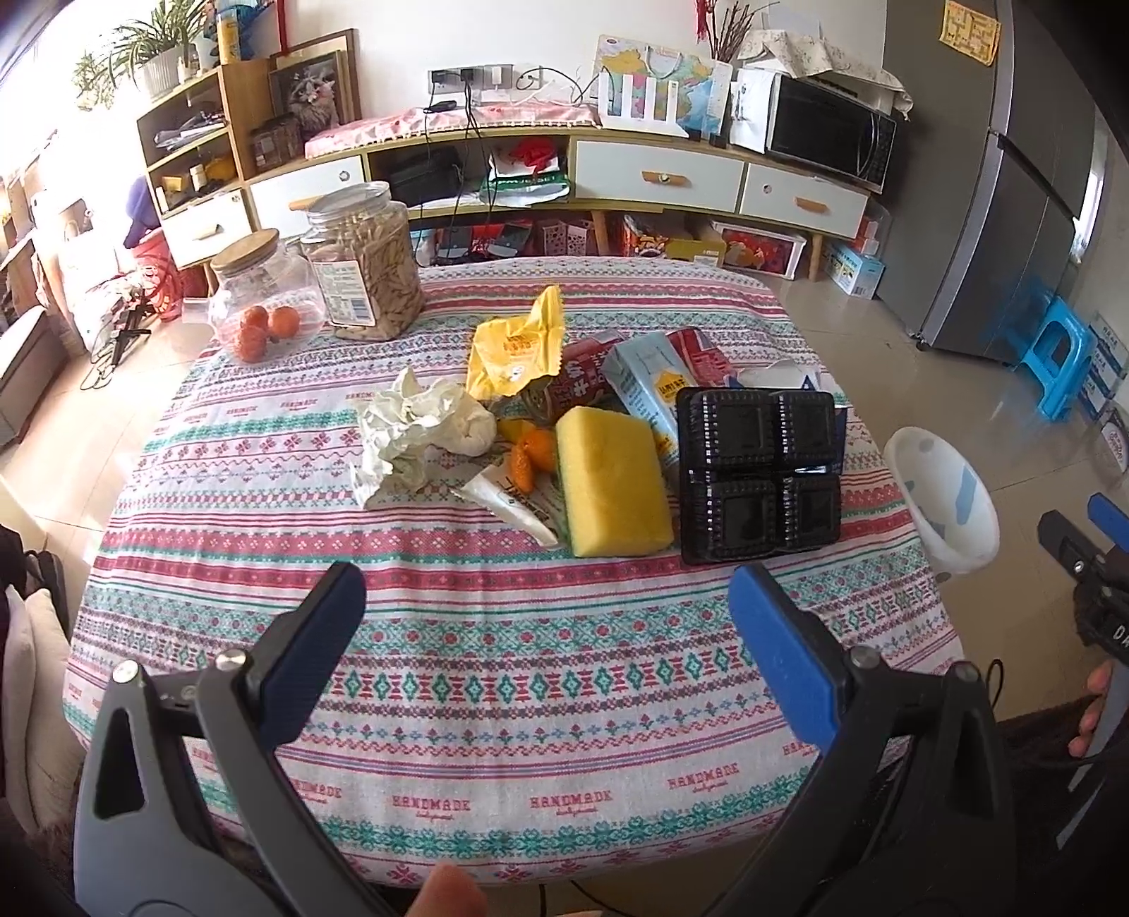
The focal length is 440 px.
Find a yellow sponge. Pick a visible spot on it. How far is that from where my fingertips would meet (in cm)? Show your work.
Where the fingertips would meet: at (545, 557), depth ≈ 13.1 cm
Yellow sponge: at (609, 466), depth ≈ 25.3 cm
Forward = object depth − fingertip depth = 25.3 − 13.1 = 12.2 cm
Right of the fingertips ≈ 3.7 cm
Down from the fingertips ≈ -2.2 cm
Straight-line distance = √(forward² + right² + down²) = √(12.2² + 3.7² + (-2.2)²) = 12.9 cm
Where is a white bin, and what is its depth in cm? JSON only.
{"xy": [919, 472], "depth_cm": 38.9}
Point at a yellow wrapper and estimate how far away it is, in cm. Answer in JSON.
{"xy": [511, 351], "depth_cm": 30.3}
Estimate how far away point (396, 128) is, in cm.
86.5
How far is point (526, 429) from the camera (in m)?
0.32
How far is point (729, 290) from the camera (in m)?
0.49
